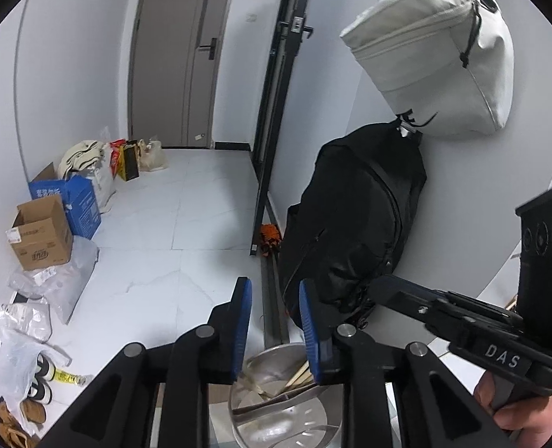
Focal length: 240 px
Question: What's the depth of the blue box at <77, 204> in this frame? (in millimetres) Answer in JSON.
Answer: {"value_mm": 821}

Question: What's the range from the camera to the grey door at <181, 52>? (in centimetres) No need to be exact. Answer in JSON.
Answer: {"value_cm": 161}

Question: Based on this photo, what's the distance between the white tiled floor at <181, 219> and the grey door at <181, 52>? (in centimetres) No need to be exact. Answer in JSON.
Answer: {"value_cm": 158}

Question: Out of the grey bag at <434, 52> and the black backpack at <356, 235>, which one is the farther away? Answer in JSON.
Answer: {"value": "black backpack"}

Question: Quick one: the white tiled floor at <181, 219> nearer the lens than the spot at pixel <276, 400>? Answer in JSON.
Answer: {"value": false}

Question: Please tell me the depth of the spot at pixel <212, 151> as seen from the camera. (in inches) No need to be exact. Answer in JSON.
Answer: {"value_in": 85}

